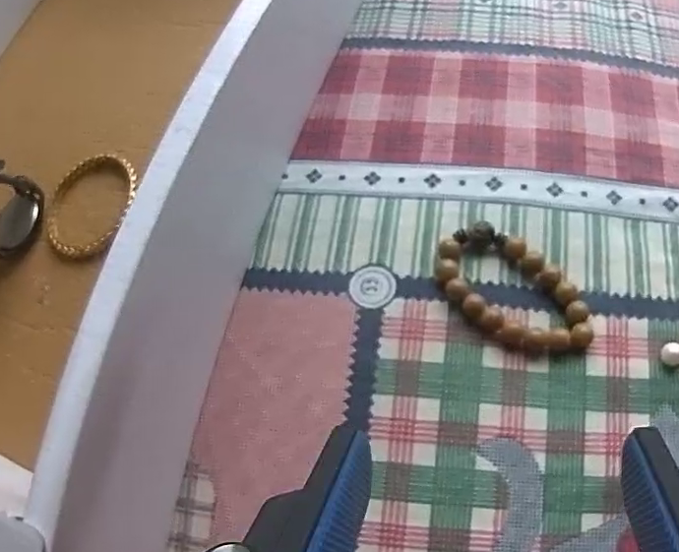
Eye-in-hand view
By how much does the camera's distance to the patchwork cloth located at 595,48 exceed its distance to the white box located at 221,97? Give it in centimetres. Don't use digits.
nine centimetres
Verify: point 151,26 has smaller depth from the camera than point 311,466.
no
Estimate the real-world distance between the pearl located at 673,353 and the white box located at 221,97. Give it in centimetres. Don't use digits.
twenty-four centimetres
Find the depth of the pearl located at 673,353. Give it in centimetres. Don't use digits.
twenty-six centimetres
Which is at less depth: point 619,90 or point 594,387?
point 594,387
